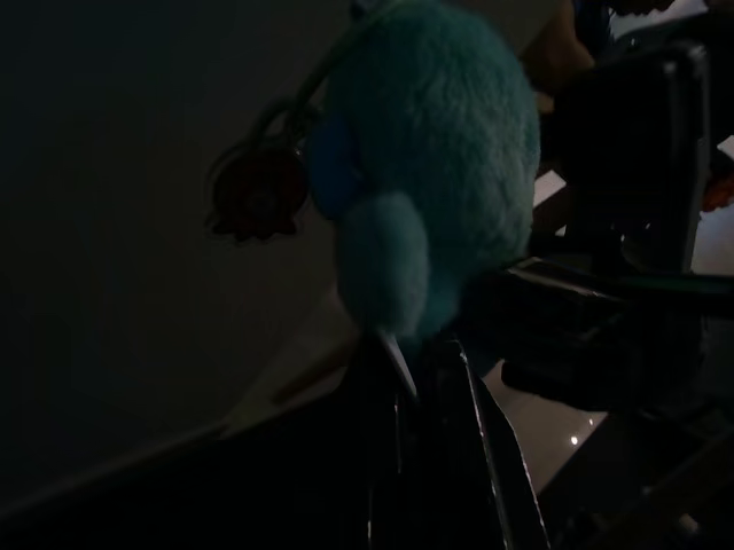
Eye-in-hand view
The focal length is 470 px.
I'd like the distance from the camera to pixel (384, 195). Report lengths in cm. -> 9.0 centimetres
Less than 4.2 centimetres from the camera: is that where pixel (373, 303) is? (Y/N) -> N
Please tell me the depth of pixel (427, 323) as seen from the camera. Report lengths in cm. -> 9.5 centimetres
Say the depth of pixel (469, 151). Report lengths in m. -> 0.096 metres
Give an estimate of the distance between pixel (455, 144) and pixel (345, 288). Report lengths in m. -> 0.037 metres
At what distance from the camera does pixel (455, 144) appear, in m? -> 0.094 metres
